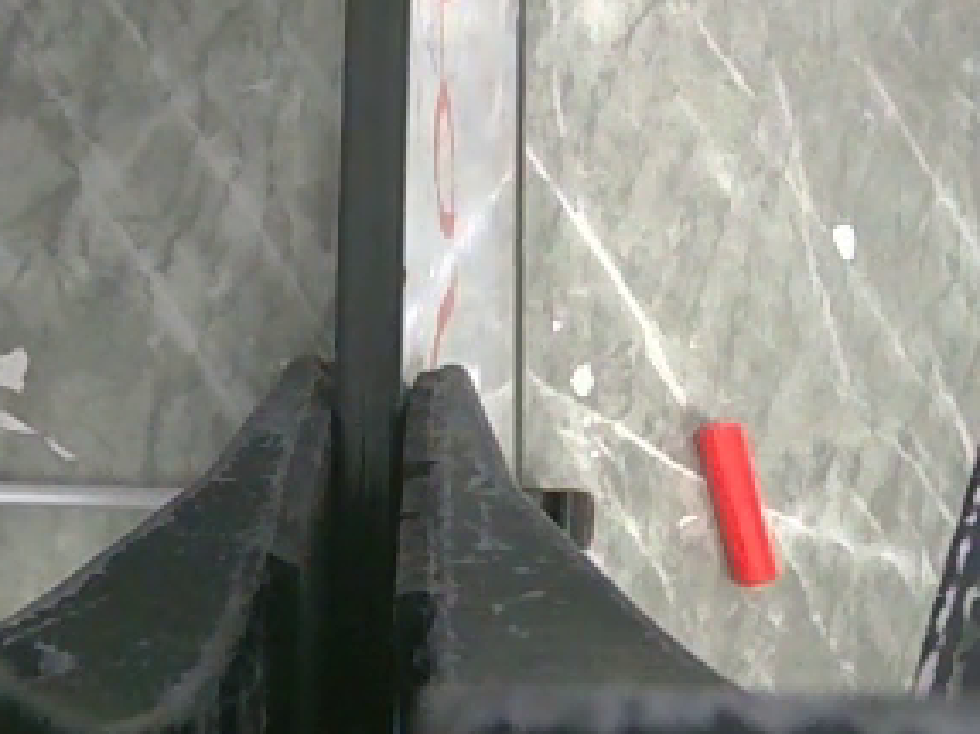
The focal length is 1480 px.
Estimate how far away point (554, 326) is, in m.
0.37
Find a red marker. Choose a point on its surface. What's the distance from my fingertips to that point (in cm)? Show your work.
Where the fingertips would meet: at (382, 394), depth ≈ 14.9 cm
Red marker: at (722, 442), depth ≈ 37.7 cm
Forward = object depth − fingertip depth = 37.7 − 14.9 = 22.8 cm
Right of the fingertips ≈ 7.7 cm
Down from the fingertips ≈ 3.9 cm
Total distance = √(forward² + right² + down²) = √(22.8² + 7.7² + 3.9²) = 24.4 cm
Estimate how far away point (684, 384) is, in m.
0.38
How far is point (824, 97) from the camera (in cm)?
43.4
